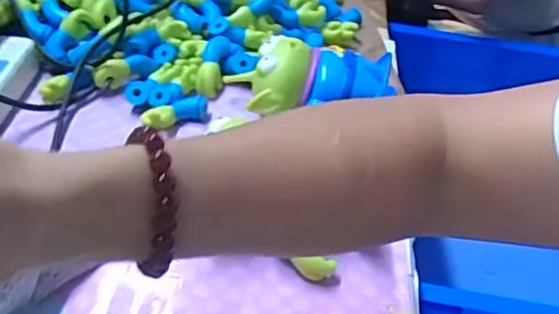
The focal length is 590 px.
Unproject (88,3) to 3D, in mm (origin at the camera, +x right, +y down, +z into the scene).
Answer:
(-221, -177, 683)

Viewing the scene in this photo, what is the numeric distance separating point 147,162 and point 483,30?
3.106ft

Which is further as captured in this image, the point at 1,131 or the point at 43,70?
the point at 43,70

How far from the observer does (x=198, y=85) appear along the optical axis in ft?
2.026

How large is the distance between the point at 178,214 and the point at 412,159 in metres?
0.111

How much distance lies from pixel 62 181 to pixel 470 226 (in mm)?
196

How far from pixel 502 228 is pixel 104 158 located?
0.190 metres

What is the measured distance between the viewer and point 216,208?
221 millimetres

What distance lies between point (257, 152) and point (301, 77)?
320 mm

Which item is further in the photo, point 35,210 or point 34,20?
point 34,20

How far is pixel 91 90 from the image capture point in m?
0.606

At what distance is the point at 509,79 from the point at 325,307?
1.999 feet

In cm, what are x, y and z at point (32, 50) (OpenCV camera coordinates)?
(-25.4, -11.0, 61.0)

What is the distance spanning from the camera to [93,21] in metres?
0.661

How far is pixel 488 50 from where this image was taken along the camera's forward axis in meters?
0.848

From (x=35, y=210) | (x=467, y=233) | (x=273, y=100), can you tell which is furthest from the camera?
(x=273, y=100)

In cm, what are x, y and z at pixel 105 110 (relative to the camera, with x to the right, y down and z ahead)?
(-17.4, -4.6, 59.1)

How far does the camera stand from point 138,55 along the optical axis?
0.624 m

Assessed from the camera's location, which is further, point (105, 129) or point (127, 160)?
point (105, 129)

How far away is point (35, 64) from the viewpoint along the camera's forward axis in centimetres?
61.5

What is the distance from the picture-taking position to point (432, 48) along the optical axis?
2.825 ft

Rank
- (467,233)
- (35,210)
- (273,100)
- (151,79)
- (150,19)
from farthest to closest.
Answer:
(150,19) > (151,79) > (273,100) > (467,233) > (35,210)

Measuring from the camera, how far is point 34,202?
0.180 meters
